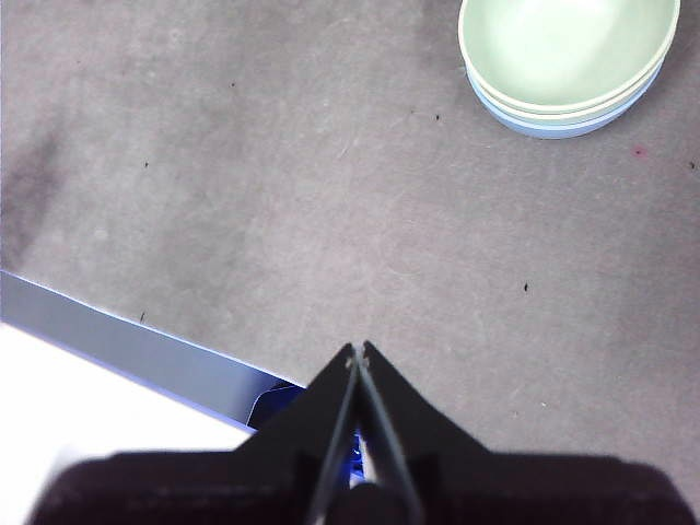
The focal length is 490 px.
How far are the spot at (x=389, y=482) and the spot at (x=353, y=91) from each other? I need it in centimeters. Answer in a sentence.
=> A string stretched from the spot at (x=389, y=482) to the spot at (x=353, y=91) would measure 42 cm.
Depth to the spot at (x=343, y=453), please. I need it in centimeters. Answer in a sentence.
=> The spot at (x=343, y=453) sits 10 cm from the camera.
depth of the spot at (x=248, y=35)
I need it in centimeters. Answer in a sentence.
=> In camera coordinates, the spot at (x=248, y=35) has a depth of 50 cm.
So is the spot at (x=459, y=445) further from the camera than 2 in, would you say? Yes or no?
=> yes
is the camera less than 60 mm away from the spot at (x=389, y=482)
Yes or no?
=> no
